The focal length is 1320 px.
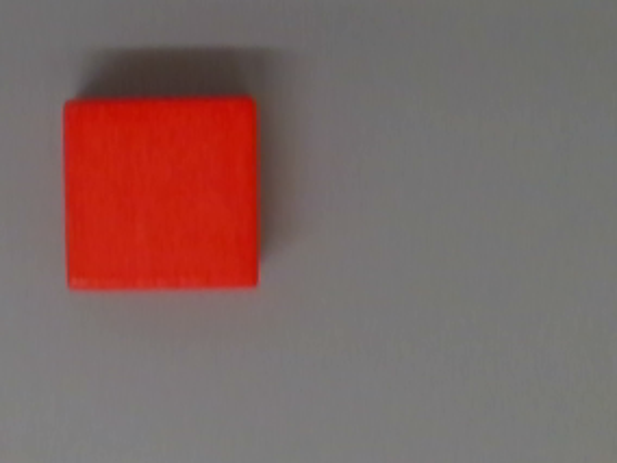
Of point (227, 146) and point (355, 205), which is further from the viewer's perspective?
point (355, 205)

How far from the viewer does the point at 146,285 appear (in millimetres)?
308

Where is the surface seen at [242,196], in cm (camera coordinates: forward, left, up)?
(30.7, 1.5, 0.8)

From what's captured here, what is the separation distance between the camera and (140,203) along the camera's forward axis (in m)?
0.30

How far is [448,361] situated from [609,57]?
0.276ft

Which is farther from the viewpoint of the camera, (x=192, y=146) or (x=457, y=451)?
(x=457, y=451)

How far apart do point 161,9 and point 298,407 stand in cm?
10.4

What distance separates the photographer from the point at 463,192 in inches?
13.05

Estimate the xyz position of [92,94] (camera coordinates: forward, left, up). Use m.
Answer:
(0.321, 0.053, 0.034)

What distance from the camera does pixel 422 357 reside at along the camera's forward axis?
336 millimetres

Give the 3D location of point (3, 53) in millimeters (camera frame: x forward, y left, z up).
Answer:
(318, 75, 43)

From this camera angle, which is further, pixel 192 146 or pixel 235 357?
pixel 235 357

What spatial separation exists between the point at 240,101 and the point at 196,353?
6.7 centimetres

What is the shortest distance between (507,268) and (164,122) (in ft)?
0.31

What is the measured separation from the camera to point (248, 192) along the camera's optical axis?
307 millimetres

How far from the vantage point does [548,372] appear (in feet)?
1.11

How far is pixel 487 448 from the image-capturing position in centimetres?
33.9

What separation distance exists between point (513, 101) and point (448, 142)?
1.9cm

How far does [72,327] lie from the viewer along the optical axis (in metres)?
0.33

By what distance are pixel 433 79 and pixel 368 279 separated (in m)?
0.05

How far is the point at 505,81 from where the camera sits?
0.33m
